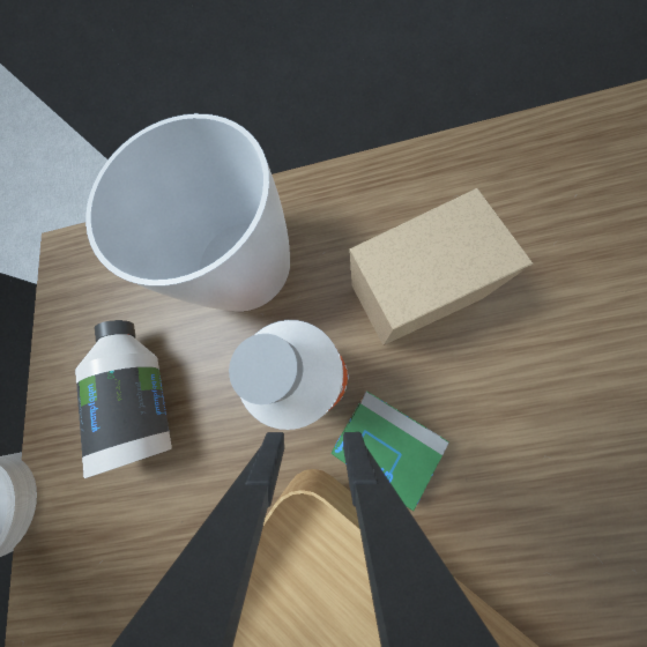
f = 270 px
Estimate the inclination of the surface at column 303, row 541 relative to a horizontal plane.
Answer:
0 deg
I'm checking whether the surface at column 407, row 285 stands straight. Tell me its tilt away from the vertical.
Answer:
90 deg
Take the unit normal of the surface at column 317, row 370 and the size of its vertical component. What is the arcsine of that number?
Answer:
33 deg
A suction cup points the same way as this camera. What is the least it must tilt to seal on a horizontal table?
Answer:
15 deg
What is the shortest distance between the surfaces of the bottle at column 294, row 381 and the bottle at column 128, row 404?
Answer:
102 millimetres
